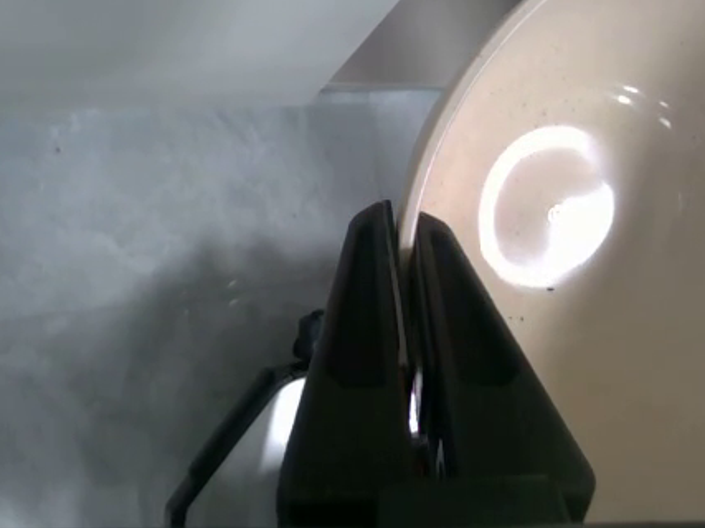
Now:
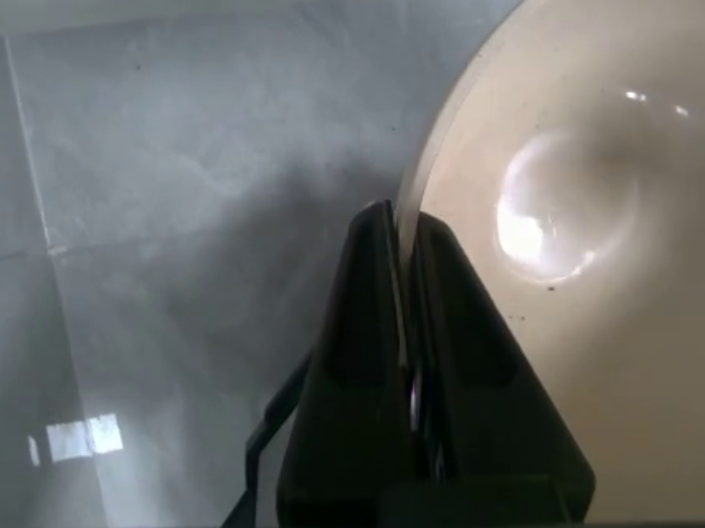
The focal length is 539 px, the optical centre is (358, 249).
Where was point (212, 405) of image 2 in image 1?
[110, 483]
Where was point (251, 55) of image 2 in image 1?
[170, 146]
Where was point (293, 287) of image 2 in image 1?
[200, 359]
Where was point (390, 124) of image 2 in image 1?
[292, 211]
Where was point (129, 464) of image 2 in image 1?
out of view
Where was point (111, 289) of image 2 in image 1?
[9, 366]
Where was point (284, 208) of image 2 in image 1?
[195, 284]
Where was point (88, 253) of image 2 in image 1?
out of view
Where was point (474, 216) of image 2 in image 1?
hidden
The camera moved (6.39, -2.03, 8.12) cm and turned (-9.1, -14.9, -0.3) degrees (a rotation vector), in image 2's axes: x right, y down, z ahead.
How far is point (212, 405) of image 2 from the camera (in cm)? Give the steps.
In image 1: (110, 483)
Lens distortion: small
Without the rotation = (110, 483) rotated by (9.1, 14.9, 0.3) degrees = (272, 373)
Disparity in x = 272 - 212 = 60 px
Pixels from centre = 272 - 358 = -86 px
Depth = (focal length * move right - pixels from centre * move ahead) / disparity = (539 * 6.39 - (-86) * 8.12) / 60 = (3444.21 - (-698.32)) / 60 = 4142.53 / 60 = 69.0 cm
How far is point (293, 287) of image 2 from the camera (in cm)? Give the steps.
In image 1: (200, 359)
Lens distortion: small
Without the rotation = (200, 359) rotated by (9.1, 14.9, 0.3) degrees = (346, 268)
Disparity in x = 346 - 293 = 53 px
Pixels from centre = 346 - 358 = -12 px
Depth = (focal length * move right - pixels from centre * move ahead) / disparity = (539 * 6.39 - (-12) * 8.12) / 53 = (3444.21 - (-97.44)) / 53 = 3541.65 / 53 = 66.8 cm
